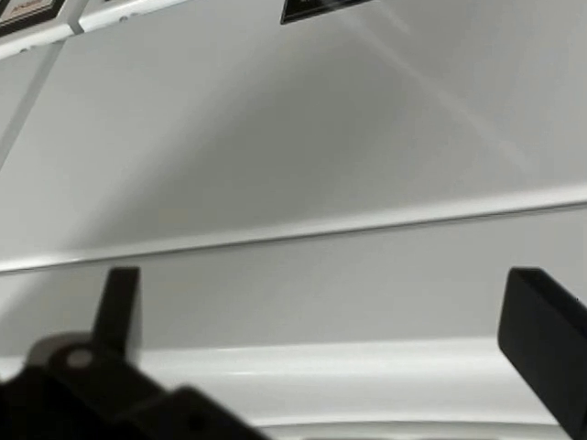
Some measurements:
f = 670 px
[request] Please tell me the depth of pixel 264,204 as seen from the camera.
[reply] That's 36.9 centimetres.
[request] Checking: how far is pixel 561,3 from my camera right now?
[reply] Depth: 39.5 centimetres.
[request] If I drew a straight line from pixel 231,342 to pixel 264,204, how long would it be?
[reply] It's about 8.4 centimetres.
